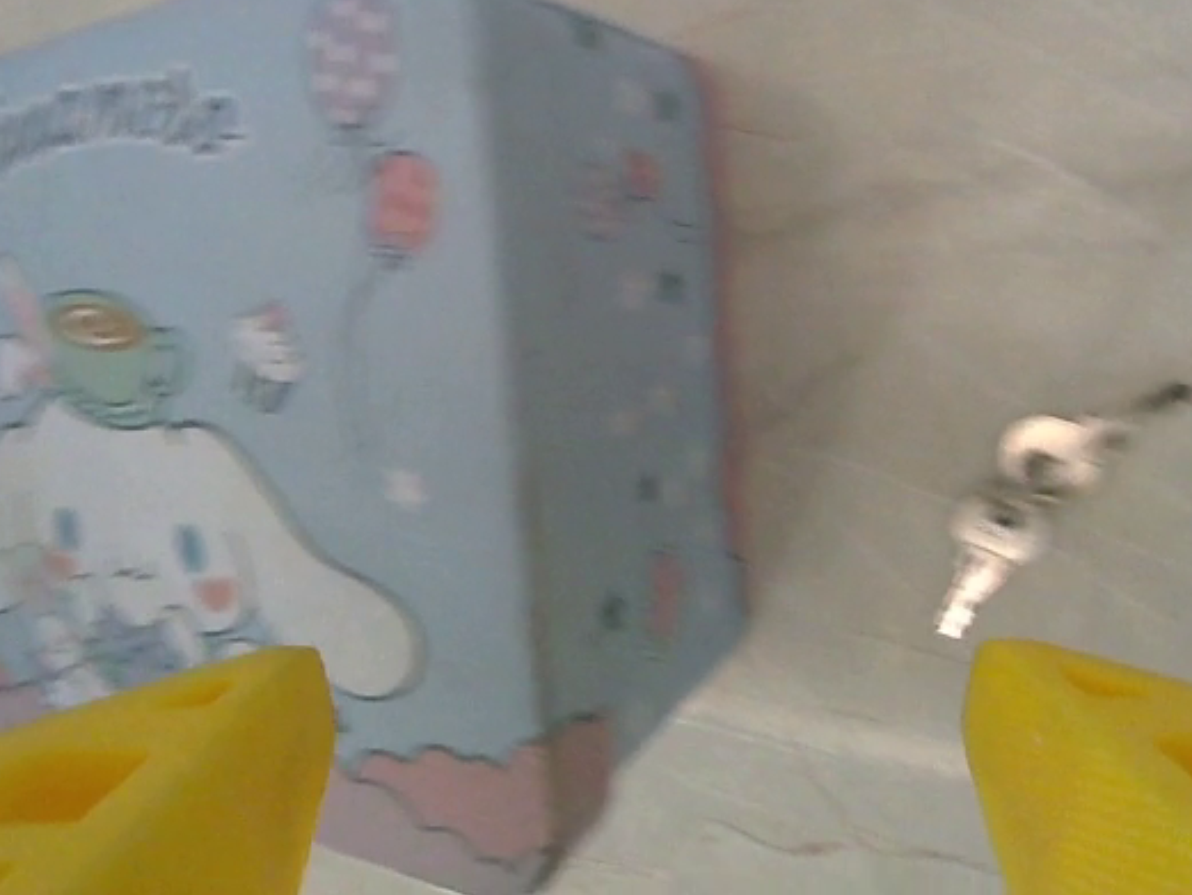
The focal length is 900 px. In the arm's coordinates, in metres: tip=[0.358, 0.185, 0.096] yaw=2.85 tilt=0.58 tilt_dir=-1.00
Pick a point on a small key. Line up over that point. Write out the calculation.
Small key: at (1000, 536)
Spot straight below the gripper: (844, 499)
Offset right in the picture ≈ 0.028 m
Offset up in the picture ≈ -0.003 m
Picture right, in the arm's axes = (cos(yaw), sin(yaw)) = (cos(2.85), sin(2.85)) = (-0.958, 0.287)
Picture up, in the arm's axes = (-sin(yaw), cos(yaw)) = (-0.287, -0.958)
Move = offset right × picture right + offset up × picture up = 0.028 × (-0.958, 0.287) + (-0.003) × (-0.287, -0.958) = (-0.026, 0.011) m
Target = tip + move = (0.358, 0.185) + (-0.026, 0.011) = (0.332, 0.196) m
Distance to move = √((-0.026)² + 0.011²) = 0.028 m
Lined up to begin with (within 0.02 m)? 0.028 ≥ 0.02, so no
